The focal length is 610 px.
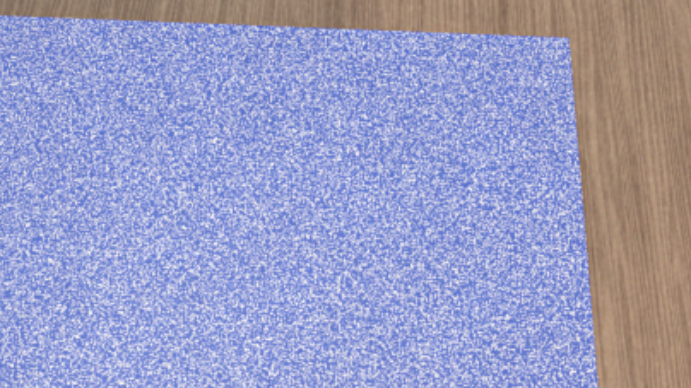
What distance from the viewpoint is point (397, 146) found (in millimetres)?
525

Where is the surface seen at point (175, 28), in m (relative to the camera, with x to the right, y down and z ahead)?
(-0.156, -0.152, 0.569)

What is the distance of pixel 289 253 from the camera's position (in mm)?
495

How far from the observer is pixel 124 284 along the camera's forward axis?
48.8 centimetres

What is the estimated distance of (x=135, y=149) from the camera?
52.8 cm

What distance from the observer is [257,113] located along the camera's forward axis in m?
0.538

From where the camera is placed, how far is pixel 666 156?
4.556 ft

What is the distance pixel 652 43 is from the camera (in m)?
1.490

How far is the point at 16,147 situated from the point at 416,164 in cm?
34.1

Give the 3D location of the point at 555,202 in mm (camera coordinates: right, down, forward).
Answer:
(174, 7, 506)

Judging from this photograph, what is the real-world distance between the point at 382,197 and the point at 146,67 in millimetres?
244

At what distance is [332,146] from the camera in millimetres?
526

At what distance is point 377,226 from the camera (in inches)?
19.74

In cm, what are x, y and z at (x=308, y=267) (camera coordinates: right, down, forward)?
(-2.9, 5.9, 49.1)
